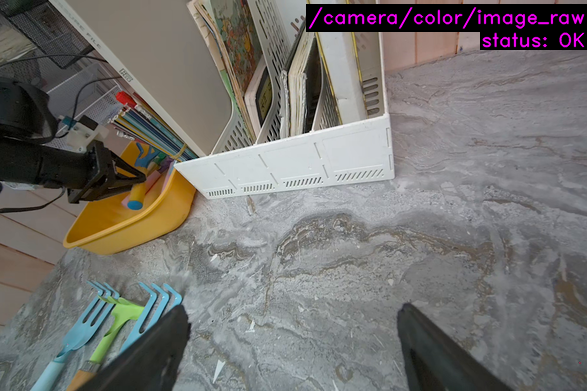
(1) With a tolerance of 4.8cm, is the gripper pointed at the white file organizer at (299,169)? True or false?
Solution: True.
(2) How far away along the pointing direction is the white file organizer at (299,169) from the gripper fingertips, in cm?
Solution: 22.7cm.
